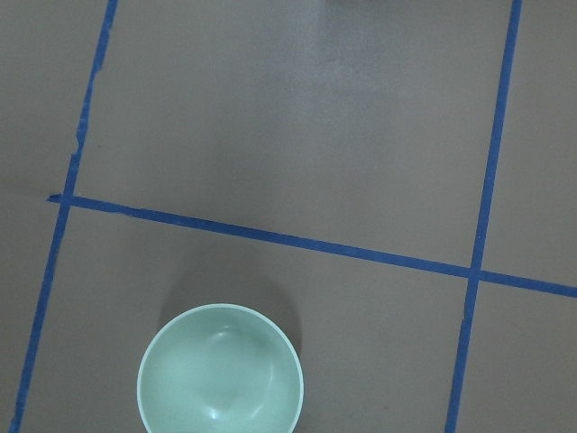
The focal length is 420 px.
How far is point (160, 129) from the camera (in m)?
0.408
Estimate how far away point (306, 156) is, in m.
0.406
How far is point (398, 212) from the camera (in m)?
0.402
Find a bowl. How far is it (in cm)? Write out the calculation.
Location: (221, 370)
Edge pixels: (140, 368), (300, 368)
Size in the image = 300 - 140 = 160 px
Real size: about 13.2 cm
Depth = focal length * real size / size in the image = 420 * 13.2 / 160 = 34.6 cm
